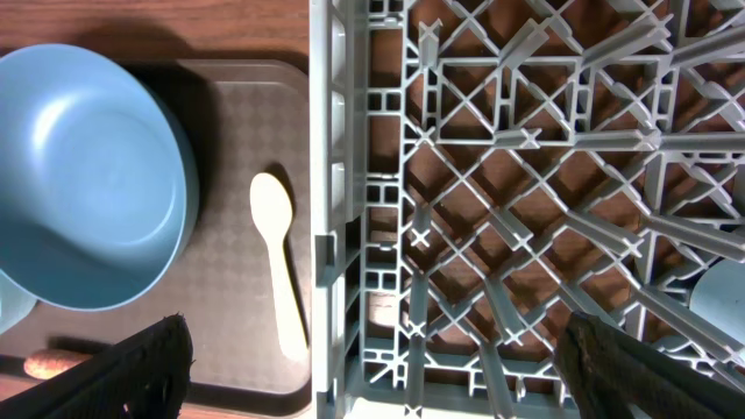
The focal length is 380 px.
Are my finger tips less than 20 cm off from the carrot?

no

Estimate the left/right move needed to align the gripper with the spoon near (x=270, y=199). Use a full sentence.

For the fingers to line up with the spoon, the hand should shift 7.9 cm to the left.

Along the approach axis only, how far from the fingertips to the spoon? Use a full sentence.

The approach depth from the fingertips to the spoon is about 20.2 cm.

